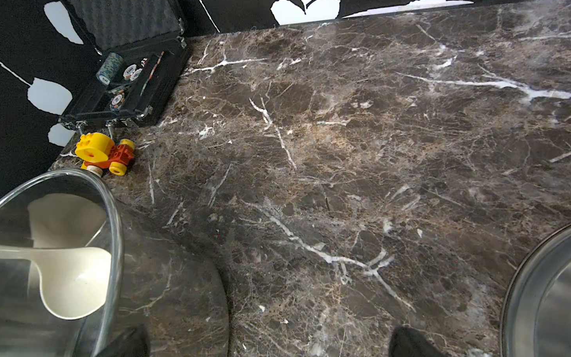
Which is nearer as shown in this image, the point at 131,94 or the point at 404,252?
the point at 404,252

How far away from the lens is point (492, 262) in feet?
0.822

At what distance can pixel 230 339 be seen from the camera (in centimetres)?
28.3

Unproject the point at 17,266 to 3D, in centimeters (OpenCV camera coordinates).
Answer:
(-30.1, 9.2, 27.1)

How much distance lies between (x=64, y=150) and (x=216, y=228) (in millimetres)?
495

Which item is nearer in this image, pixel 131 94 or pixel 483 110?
pixel 483 110

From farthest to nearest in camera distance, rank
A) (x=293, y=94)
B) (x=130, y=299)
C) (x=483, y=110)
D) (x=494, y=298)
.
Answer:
(x=293, y=94) > (x=483, y=110) > (x=494, y=298) > (x=130, y=299)

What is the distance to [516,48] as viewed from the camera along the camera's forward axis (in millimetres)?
346

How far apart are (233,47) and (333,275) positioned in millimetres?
461

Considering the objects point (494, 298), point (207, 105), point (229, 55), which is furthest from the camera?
point (229, 55)

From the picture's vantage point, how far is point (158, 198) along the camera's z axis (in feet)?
1.359

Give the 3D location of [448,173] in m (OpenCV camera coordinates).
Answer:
(0.174, -0.004, 0.299)

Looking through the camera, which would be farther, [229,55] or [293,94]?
[229,55]

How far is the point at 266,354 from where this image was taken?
26.6 centimetres

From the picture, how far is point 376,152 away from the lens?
1.104 ft

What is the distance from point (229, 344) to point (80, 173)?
0.720 feet

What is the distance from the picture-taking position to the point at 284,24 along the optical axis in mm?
562

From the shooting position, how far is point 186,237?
0.363m

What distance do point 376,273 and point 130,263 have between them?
0.224 m

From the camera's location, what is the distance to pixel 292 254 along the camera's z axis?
1.007 ft

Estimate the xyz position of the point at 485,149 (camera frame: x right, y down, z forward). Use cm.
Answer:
(21.2, -2.8, 30.0)

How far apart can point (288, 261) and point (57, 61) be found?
0.711 metres

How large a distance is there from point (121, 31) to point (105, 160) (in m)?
0.340
